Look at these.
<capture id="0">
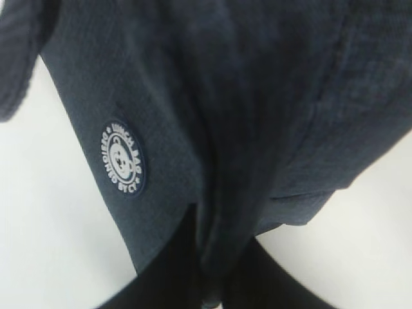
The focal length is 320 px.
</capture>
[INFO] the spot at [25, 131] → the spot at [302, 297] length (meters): 0.22
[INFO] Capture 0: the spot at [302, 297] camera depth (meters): 0.07
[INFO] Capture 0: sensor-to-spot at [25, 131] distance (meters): 0.23
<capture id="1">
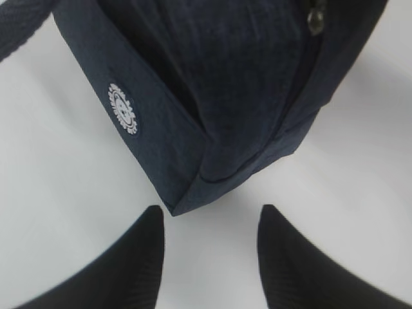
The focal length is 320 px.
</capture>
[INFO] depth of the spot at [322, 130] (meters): 0.29
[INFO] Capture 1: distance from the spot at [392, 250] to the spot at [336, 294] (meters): 0.23
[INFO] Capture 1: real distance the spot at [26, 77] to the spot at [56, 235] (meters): 0.14
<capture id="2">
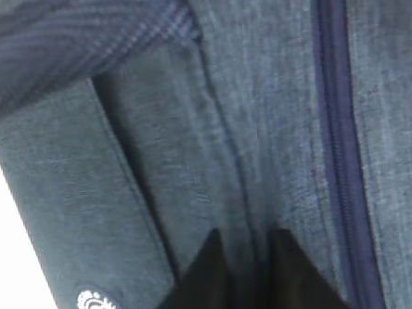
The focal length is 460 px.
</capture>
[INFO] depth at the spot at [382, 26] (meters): 0.11
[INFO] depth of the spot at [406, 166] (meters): 0.12
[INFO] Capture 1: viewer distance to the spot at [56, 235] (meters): 0.24
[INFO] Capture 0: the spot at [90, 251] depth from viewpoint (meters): 0.20
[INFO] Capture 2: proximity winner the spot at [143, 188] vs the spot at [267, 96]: spot at [267, 96]
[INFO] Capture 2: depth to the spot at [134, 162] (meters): 0.13
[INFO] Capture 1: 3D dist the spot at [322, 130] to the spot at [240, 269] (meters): 0.14
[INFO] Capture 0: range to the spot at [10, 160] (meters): 0.22
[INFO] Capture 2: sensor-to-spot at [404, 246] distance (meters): 0.13
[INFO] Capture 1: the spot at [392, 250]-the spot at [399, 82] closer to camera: spot at [392, 250]
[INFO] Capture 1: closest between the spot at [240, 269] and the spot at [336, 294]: spot at [336, 294]
